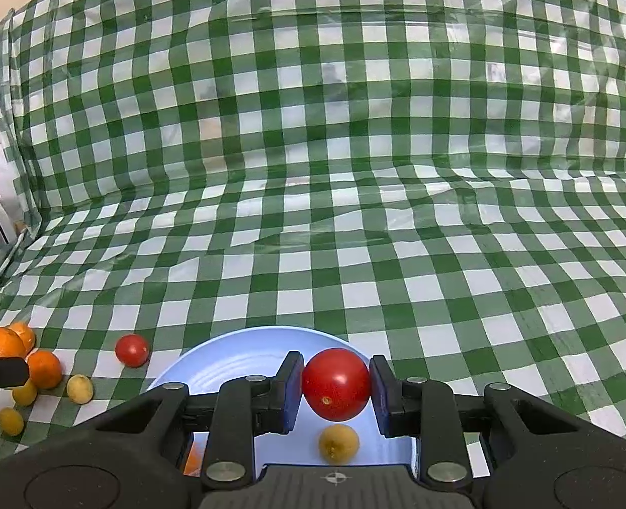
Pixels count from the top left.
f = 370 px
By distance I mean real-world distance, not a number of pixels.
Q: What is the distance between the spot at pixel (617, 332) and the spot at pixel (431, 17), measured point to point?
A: 47.4 centimetres
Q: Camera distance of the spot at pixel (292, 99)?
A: 50.6 centimetres
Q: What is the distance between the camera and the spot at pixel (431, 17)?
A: 44.8 centimetres
